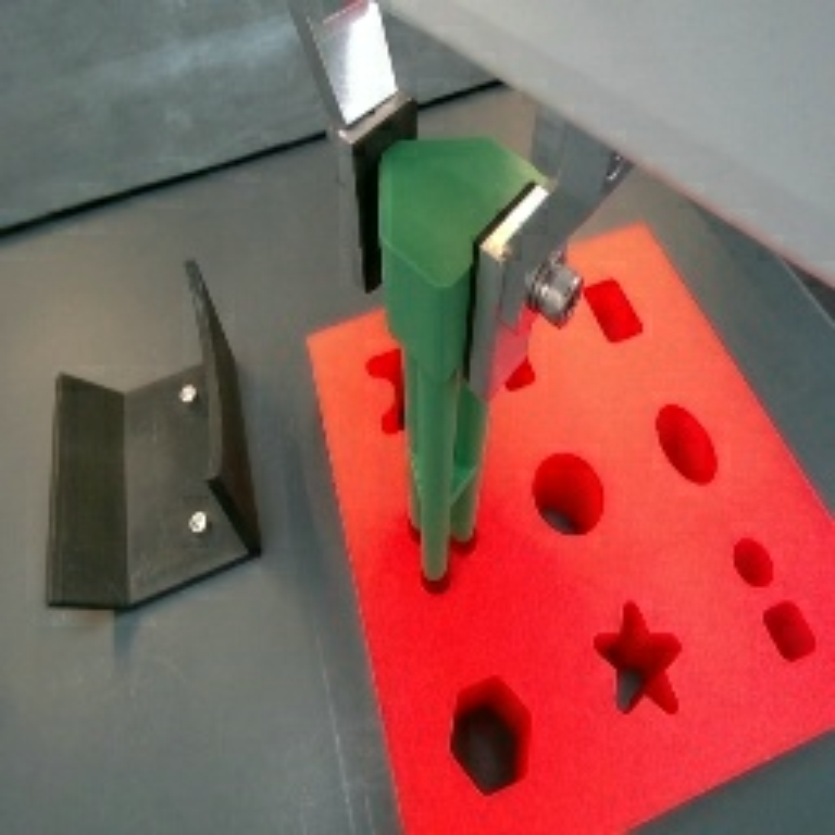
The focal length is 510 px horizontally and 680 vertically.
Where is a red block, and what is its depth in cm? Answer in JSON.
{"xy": [644, 523], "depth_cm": 24.7}
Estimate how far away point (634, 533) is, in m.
0.245
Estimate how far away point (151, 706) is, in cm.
27.0
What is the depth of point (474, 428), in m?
0.183
